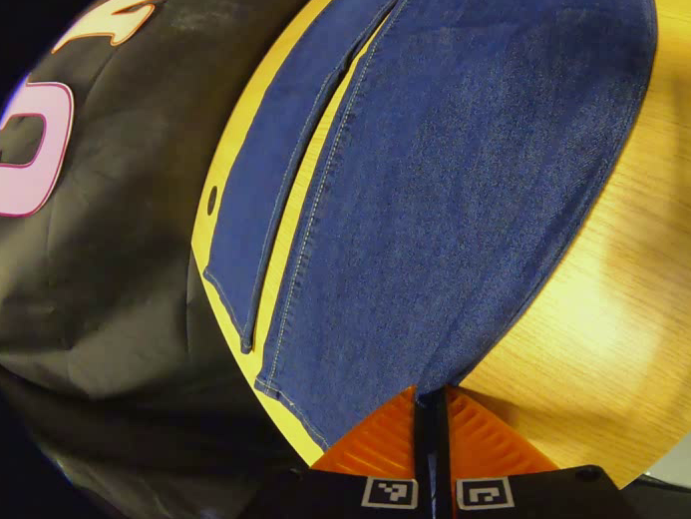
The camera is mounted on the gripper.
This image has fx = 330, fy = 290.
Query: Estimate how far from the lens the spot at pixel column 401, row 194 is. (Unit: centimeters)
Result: 17.4
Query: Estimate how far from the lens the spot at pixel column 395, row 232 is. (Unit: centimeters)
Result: 17.5
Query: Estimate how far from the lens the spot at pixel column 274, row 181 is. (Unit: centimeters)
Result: 32.5
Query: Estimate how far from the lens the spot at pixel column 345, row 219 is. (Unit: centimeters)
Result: 21.4
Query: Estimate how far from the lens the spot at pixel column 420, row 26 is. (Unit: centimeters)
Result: 18.0
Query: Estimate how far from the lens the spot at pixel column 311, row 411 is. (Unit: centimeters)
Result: 23.3
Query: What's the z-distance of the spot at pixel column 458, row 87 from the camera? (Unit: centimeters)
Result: 14.8
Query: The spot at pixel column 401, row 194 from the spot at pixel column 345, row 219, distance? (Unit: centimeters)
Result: 5.1
